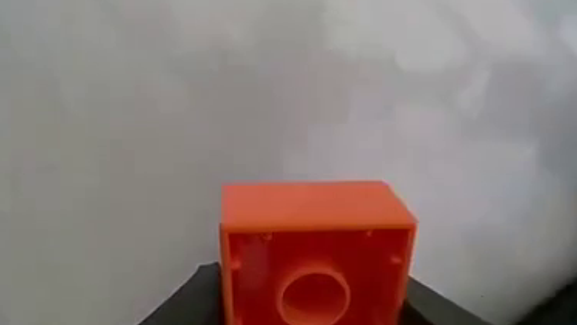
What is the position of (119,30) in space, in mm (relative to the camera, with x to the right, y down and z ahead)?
(-80, -63, 239)

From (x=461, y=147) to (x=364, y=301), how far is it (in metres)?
0.186

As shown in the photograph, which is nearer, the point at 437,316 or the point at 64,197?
the point at 437,316

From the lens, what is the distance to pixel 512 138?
255 millimetres

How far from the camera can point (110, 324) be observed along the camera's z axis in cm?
28.1

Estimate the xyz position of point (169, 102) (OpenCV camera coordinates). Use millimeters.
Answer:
(-59, -29, 249)

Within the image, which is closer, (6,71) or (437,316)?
(437,316)

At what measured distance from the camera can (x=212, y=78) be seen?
0.806 ft

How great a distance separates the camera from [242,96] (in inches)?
9.78

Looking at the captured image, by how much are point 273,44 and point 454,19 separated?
0.273 feet

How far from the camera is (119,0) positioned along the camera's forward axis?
0.774 feet

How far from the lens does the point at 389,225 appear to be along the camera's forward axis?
82 millimetres

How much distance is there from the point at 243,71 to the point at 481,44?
11.1cm

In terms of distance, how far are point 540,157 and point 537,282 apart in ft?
0.231

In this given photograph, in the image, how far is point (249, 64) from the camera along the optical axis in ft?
0.802

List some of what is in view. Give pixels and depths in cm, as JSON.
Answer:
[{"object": "orange block", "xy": [316, 314], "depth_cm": 8.6}]

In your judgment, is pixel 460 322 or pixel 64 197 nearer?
pixel 460 322

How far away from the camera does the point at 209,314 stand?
3.06 inches
